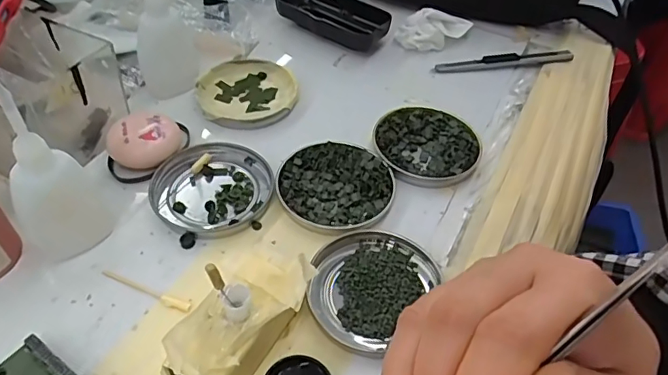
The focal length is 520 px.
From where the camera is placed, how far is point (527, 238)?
340mm

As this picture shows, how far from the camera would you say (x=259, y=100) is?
0.42 meters

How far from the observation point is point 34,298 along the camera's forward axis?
0.954 ft

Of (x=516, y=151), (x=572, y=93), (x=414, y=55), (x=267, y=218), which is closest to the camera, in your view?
(x=267, y=218)

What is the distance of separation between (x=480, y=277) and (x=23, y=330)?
244mm

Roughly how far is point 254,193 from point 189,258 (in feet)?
0.21

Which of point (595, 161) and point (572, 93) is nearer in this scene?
point (595, 161)

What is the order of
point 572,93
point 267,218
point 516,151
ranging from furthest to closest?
point 572,93
point 516,151
point 267,218

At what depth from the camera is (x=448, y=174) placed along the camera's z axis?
1.195 ft

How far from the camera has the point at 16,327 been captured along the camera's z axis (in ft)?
0.91

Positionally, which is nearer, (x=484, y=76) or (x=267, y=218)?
(x=267, y=218)

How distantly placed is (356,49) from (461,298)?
1.146 feet

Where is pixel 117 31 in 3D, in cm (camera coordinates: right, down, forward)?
(-19.6, -14.2, 46.8)

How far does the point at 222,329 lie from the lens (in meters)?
0.25

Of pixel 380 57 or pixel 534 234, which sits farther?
pixel 380 57

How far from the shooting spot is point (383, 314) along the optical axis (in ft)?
0.94

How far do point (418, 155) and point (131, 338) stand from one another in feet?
0.75

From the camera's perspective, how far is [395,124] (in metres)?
0.40

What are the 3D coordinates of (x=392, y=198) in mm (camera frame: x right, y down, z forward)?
(39, 8, 344)

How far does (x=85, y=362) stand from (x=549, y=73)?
1.378 ft

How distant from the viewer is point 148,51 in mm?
390

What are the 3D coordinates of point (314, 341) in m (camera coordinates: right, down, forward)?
(-0.010, 0.084, 0.280)

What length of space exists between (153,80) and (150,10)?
0.185 ft
